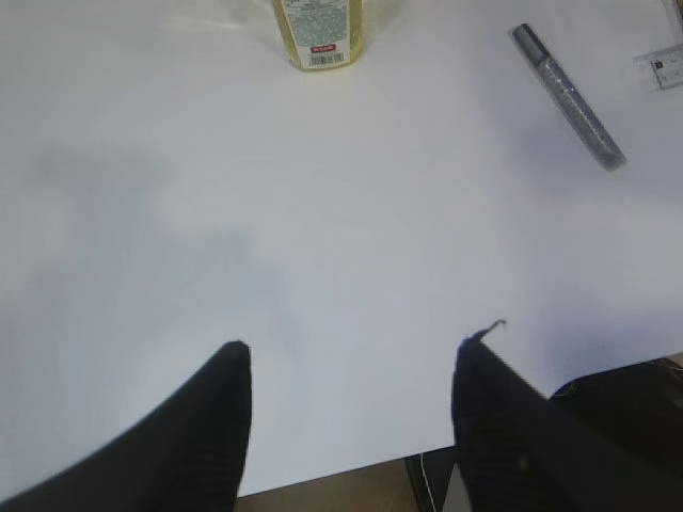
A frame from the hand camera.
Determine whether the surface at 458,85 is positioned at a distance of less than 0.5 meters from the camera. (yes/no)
yes
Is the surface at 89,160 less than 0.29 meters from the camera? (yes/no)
no
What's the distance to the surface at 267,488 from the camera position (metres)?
approx. 0.368 meters
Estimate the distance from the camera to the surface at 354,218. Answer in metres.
approx. 0.394 meters
